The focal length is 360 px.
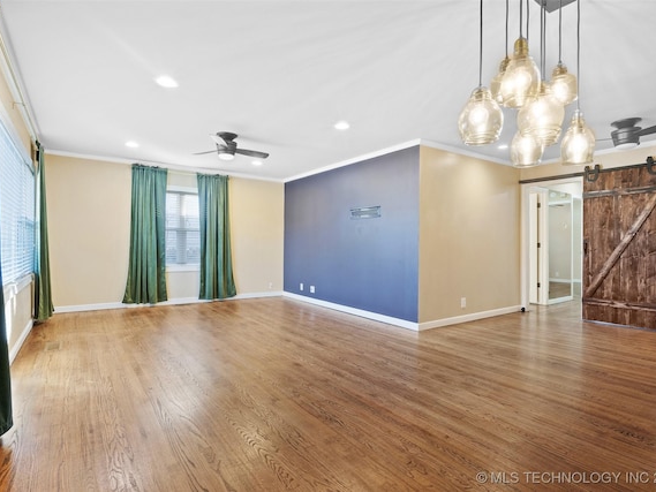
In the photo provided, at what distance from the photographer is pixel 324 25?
7.80 feet

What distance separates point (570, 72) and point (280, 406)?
3.46m

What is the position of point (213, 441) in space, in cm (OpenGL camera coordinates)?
(-67, -115, -210)

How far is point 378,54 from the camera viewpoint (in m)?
2.72

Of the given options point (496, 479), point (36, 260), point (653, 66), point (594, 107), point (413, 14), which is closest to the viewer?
point (496, 479)

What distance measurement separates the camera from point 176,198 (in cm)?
675

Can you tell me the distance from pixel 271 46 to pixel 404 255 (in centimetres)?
328

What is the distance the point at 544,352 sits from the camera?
3.97 metres

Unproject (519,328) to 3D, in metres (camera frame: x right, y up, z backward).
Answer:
(2.63, -1.14, -5.03)

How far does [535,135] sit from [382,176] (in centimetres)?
363

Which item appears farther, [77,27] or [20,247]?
[20,247]

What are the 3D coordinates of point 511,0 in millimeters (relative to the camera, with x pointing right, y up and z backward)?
(1053, 1413, -2105)

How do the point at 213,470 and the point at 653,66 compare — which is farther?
the point at 653,66

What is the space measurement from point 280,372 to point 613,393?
2675 millimetres

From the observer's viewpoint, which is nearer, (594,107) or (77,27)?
(77,27)

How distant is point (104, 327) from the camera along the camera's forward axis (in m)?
4.81

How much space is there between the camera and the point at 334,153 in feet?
18.7

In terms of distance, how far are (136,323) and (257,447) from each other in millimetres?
3850

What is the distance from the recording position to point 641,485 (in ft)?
5.86

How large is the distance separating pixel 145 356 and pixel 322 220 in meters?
3.93

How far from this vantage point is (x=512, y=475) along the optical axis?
185 cm

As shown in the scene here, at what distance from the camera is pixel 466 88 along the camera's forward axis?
3.28 metres

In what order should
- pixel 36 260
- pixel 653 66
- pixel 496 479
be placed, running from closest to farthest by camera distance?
pixel 496 479
pixel 653 66
pixel 36 260
